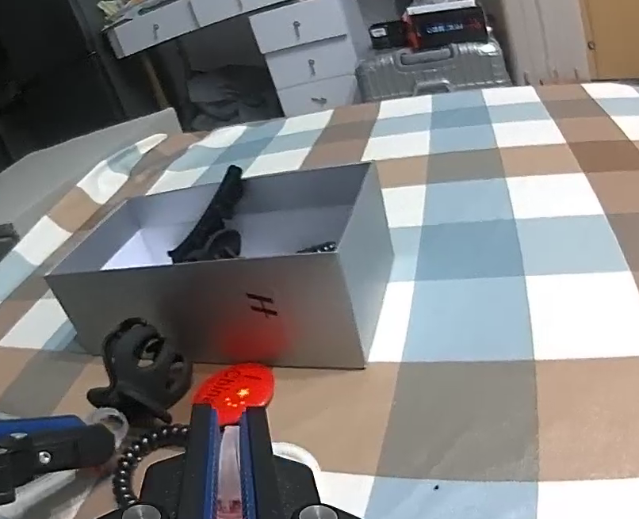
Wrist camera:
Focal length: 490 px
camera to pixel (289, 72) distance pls 68.0 in
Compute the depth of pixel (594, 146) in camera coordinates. 14.3 in
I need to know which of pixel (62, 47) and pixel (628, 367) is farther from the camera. Pixel (62, 47)
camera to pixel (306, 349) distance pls 9.0 in
